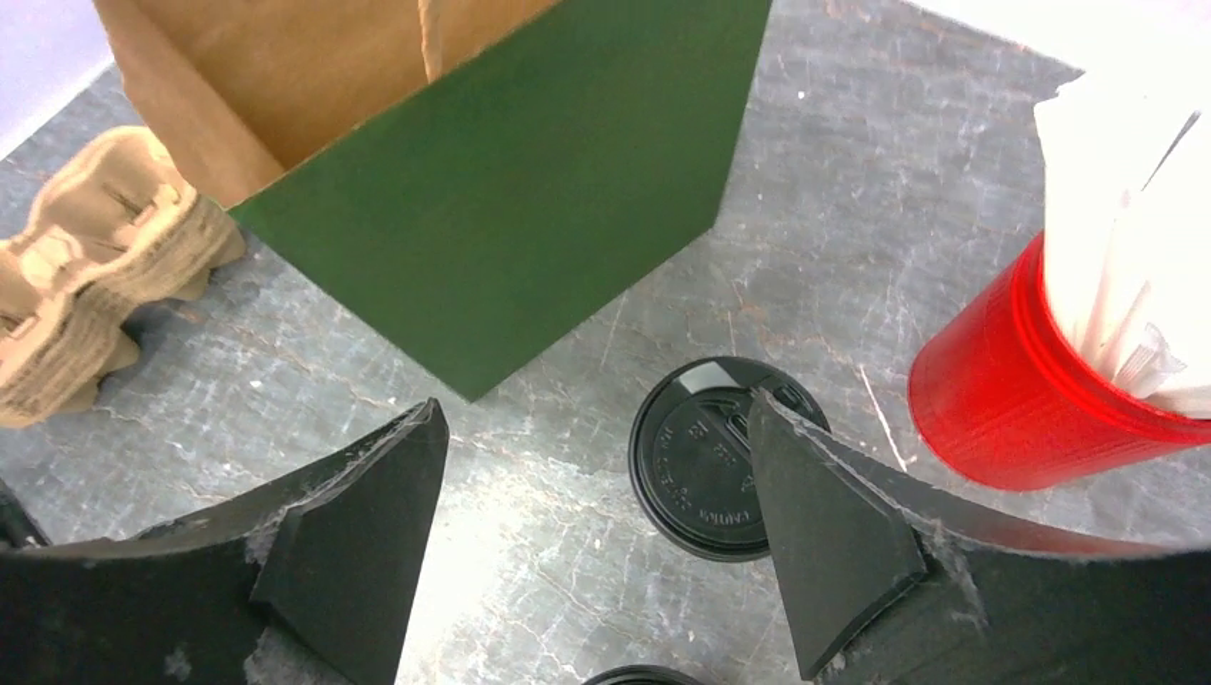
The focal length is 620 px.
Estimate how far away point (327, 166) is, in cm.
18.1
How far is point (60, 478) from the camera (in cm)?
42.8
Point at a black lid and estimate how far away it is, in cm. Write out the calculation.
Position in the image: (691, 470)
Endpoints: (674, 542), (760, 362)
Size in pixels = sqrt((760 - 674)**2 + (542 - 362)**2) = 199 px
Actual size ~ 8.5 cm
Depth = focal length * actual size / size in pixels = 620 * 8.5 / 199 = 26.5 cm
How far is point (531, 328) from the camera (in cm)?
37.2
